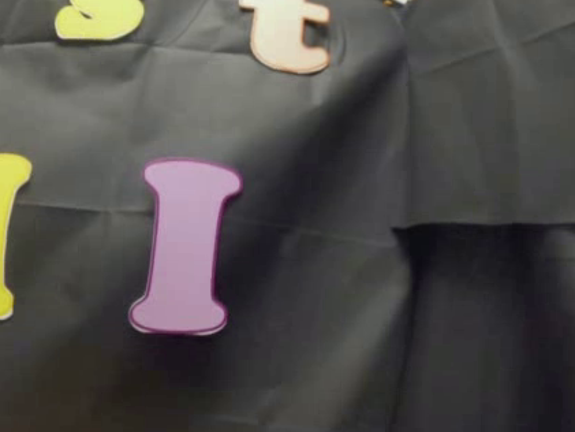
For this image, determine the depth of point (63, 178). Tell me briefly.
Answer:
From the lens, point (63, 178) is about 67 cm away.
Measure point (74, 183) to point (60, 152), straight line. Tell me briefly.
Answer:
Straight-line distance, point (74, 183) to point (60, 152): 8 cm.
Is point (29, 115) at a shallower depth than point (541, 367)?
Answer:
No.
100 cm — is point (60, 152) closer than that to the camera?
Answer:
Yes.
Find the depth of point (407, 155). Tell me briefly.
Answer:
In this image, the depth of point (407, 155) is roughly 92 cm.
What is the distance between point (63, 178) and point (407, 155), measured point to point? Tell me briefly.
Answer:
The distance of point (63, 178) from point (407, 155) is about 69 cm.
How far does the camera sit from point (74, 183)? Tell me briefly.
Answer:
In camera coordinates, point (74, 183) has a depth of 67 cm.
